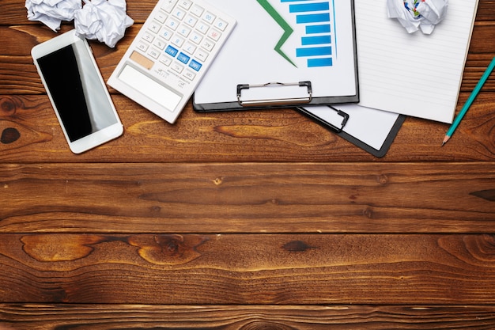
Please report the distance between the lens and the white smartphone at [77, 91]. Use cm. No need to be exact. 96 cm.
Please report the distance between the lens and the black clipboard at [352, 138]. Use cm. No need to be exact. 95 cm.
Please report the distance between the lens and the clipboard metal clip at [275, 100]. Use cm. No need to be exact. 95 cm.
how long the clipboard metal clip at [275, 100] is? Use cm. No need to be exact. 10 cm.
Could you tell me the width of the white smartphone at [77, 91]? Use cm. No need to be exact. 7 cm.
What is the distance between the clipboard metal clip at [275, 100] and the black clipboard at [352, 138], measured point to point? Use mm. 111 mm.
